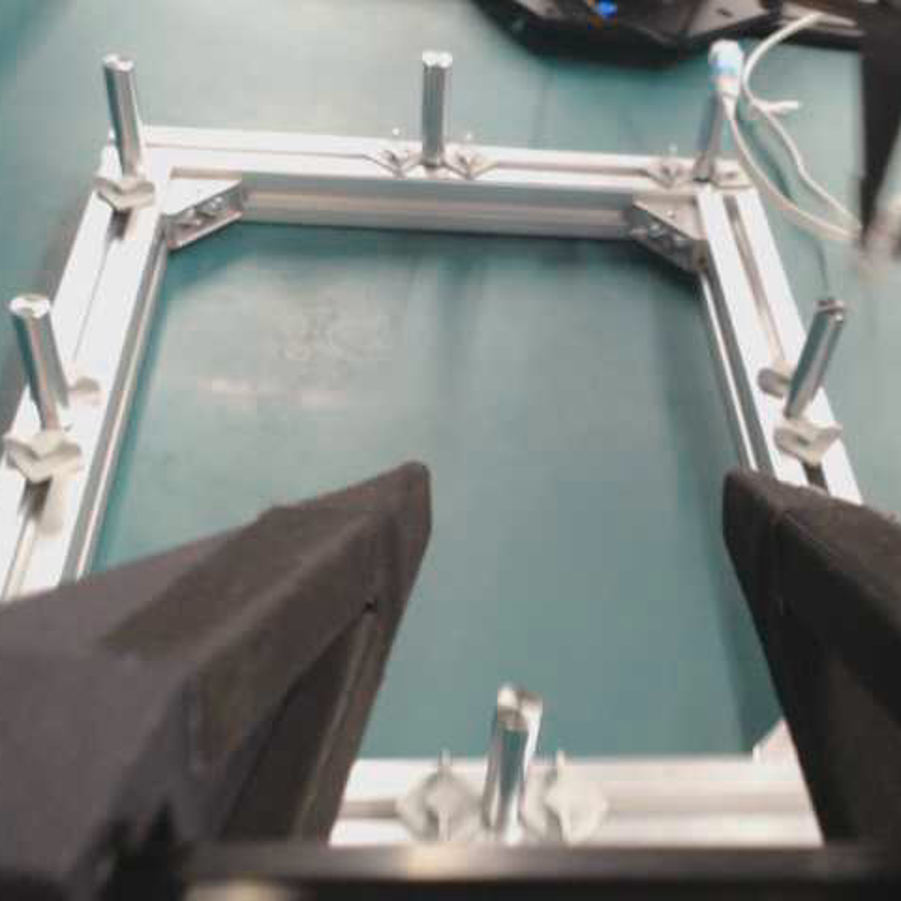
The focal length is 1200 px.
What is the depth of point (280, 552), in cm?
11.5
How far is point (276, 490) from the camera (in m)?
0.451
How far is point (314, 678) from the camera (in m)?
0.135
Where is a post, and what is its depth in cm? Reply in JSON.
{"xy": [438, 61], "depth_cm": 53.0}
